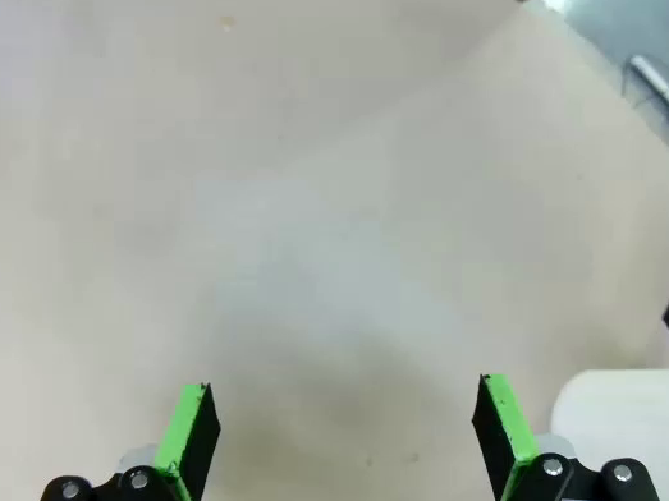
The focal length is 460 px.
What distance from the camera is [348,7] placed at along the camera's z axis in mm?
282

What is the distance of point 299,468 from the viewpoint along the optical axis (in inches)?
9.38

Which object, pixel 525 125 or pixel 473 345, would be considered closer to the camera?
pixel 473 345

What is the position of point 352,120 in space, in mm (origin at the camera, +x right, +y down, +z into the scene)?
(11, -77, 270)

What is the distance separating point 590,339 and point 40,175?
364 millimetres

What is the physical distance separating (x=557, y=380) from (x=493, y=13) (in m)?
0.261

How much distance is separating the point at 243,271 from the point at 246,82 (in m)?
0.113

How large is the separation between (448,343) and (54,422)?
0.767ft

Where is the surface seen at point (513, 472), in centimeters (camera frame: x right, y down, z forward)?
(4.3, 5.2, 9.6)

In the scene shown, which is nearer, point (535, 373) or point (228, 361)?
point (228, 361)

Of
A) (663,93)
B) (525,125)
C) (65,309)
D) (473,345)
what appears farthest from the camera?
(663,93)

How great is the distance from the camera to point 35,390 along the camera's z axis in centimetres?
22.0

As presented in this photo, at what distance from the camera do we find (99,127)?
247mm

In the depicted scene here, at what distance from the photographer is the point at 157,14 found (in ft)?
0.860

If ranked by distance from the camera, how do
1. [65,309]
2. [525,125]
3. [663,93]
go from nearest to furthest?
[65,309]
[525,125]
[663,93]

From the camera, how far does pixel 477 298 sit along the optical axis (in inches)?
10.52

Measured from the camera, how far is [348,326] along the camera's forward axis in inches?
9.98

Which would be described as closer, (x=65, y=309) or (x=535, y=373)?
(x=65, y=309)

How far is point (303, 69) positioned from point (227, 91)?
0.159 feet

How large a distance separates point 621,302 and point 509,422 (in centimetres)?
23.8

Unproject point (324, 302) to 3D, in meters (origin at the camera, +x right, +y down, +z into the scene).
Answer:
(-0.006, 0.028, 0.253)

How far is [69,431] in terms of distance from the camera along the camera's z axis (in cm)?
22.1

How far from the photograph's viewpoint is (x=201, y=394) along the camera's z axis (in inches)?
4.84
